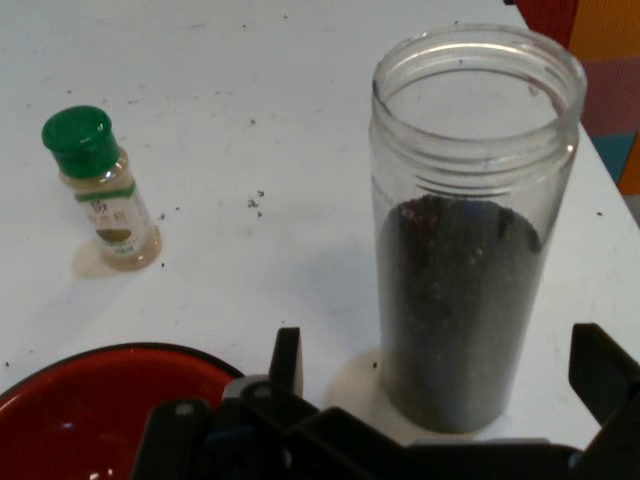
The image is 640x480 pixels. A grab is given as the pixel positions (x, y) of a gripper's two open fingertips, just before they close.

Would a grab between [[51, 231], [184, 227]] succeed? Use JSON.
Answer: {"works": false, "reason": "misses"}

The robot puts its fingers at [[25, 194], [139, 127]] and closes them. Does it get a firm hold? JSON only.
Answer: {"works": true}

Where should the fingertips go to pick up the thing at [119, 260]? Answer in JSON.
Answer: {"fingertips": [[41, 189], [144, 147]]}

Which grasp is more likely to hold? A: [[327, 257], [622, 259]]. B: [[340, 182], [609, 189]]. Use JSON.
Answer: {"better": "B", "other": "misses"}

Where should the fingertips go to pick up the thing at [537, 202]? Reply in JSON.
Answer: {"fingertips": [[340, 155], [609, 172]]}

